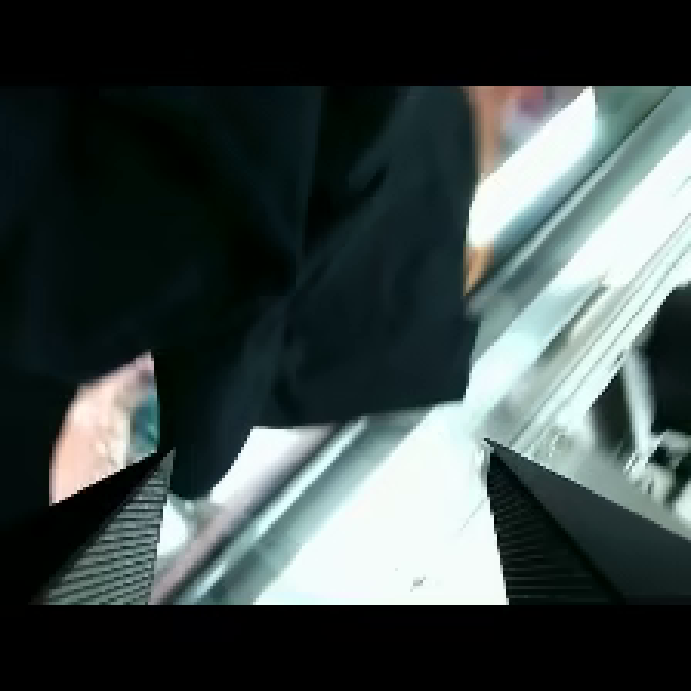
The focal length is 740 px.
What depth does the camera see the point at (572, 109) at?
About 46.9 cm

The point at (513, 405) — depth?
About 51.1 cm

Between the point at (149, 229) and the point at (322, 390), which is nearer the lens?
The point at (149, 229)

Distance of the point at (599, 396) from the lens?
About 57.1 cm

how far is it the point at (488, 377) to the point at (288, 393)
About 16.6 cm

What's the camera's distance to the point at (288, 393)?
About 37.3 cm

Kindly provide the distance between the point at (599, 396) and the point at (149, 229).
About 40.7 cm

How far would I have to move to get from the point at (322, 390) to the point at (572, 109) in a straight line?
About 25.0 cm

